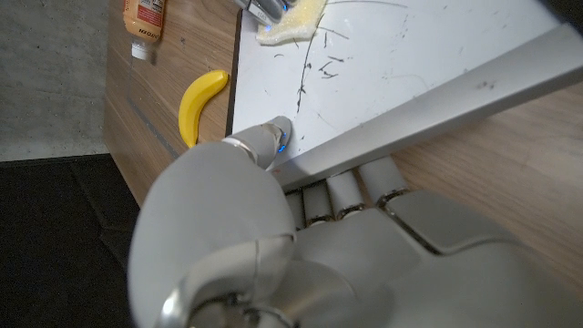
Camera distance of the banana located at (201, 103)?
0.361 metres
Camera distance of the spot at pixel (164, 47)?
0.460 metres
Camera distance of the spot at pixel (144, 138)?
0.565 metres
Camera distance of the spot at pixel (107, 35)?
0.690 metres
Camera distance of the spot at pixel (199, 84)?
0.338 metres
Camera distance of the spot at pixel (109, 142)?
0.767 metres
